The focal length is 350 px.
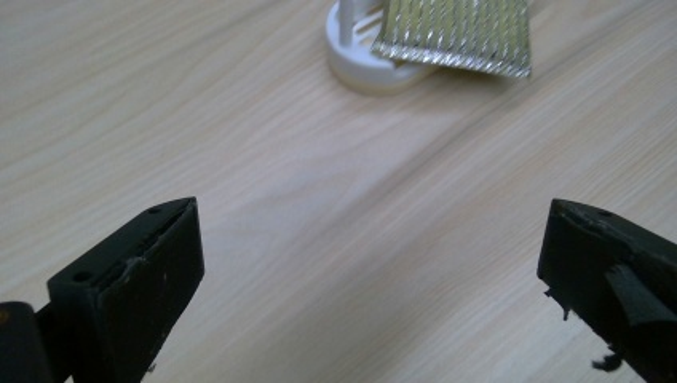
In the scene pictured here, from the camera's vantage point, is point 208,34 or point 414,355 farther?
point 208,34

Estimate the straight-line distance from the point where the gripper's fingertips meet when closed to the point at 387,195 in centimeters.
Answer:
8.5

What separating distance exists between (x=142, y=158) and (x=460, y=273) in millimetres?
197

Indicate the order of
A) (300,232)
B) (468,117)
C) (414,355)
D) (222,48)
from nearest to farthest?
(414,355), (300,232), (468,117), (222,48)

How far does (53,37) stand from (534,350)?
365 mm

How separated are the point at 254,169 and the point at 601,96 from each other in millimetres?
218

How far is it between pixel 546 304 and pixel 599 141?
10.4 cm

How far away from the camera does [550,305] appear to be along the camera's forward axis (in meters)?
0.171

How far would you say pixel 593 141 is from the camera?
0.203 m

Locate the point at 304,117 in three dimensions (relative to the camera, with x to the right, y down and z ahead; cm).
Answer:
(-2.2, -4.7, 21.7)

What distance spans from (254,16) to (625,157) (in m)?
0.255

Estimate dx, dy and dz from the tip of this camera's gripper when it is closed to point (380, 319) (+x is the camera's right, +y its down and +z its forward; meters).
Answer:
(0.011, 0.057, 0.059)

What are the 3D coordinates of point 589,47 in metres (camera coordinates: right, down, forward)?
(0.167, -0.096, 0.228)

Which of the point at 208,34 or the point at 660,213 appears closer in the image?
the point at 660,213

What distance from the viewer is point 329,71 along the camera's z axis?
0.230 meters

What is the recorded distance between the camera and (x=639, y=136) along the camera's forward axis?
0.202 m

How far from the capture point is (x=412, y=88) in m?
0.222

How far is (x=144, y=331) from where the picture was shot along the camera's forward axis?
0.066 m

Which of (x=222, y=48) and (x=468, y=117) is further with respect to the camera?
(x=222, y=48)

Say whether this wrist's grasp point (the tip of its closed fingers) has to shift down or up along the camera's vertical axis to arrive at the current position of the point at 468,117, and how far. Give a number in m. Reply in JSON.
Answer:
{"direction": "up", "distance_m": 0.053}

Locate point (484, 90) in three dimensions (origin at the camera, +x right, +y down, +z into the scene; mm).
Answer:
(93, -65, 219)

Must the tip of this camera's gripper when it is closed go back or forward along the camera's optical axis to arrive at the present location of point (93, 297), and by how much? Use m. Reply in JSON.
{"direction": "back", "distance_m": 0.058}

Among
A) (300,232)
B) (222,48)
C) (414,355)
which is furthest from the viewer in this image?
(222,48)

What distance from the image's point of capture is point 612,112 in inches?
8.23

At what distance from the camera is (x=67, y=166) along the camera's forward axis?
0.212 metres

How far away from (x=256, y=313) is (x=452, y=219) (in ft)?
0.379

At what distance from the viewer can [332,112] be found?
0.715 feet
